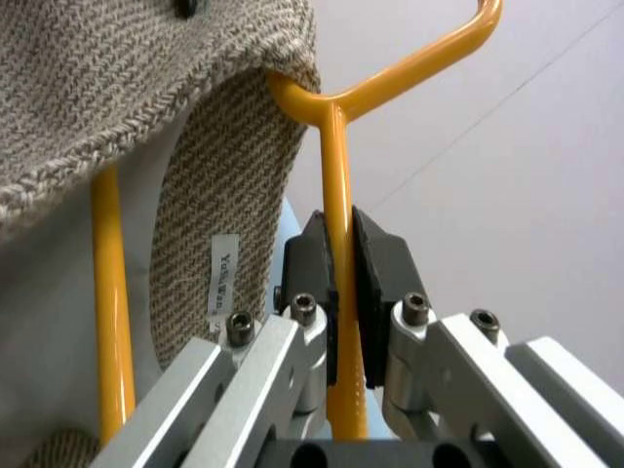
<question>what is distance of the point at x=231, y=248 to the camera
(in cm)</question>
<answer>15.6 centimetres.</answer>
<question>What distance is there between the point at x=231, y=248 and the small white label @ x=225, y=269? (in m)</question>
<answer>0.010 metres.</answer>
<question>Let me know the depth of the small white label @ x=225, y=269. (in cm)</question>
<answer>16.0 centimetres.</answer>
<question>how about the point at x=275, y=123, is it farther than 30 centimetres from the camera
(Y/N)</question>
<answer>N.</answer>
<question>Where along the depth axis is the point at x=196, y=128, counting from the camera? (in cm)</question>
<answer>14.0 centimetres.</answer>
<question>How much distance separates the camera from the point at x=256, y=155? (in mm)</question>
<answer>148 millimetres.</answer>
